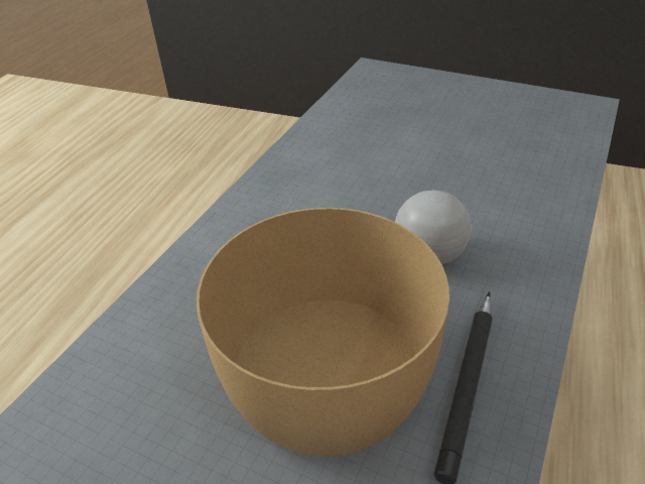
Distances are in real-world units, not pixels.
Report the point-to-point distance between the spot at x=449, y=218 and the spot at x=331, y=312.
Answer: 10.7cm
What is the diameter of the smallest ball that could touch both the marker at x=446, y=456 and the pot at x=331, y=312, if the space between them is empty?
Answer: 1.8cm
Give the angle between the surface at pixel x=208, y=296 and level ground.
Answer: 89°
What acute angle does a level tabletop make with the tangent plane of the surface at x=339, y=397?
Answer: 90°
